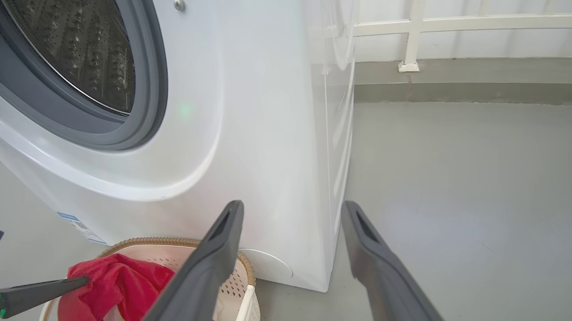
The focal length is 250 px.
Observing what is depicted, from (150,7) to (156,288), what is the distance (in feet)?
1.26

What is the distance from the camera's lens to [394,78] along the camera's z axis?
1001 mm

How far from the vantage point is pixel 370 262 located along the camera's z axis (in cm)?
7.6

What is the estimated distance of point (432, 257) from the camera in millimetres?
464

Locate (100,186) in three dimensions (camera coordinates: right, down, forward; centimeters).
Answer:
(-31.0, 4.2, 40.0)

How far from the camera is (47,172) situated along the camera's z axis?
0.41 metres

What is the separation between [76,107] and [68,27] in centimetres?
24.8

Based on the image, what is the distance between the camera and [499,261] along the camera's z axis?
17.21 inches

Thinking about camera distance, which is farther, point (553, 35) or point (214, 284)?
point (553, 35)

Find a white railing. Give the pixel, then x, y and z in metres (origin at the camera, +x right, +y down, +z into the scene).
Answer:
(465,22), at (0.634, -0.486, 0.903)

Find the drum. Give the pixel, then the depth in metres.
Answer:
(78, 48), 0.534 metres

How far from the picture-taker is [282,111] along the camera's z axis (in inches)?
8.37

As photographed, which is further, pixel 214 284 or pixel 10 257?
pixel 10 257

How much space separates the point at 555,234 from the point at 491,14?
2.675 ft

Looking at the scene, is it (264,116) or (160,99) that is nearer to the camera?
(264,116)

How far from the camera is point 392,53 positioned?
3.635 ft

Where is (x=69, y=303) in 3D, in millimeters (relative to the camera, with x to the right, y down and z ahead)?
(-253, 166, 260)

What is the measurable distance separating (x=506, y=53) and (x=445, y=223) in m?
0.95

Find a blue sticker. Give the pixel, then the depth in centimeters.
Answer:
(78, 226), 54.5 centimeters

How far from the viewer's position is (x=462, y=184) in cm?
60.8
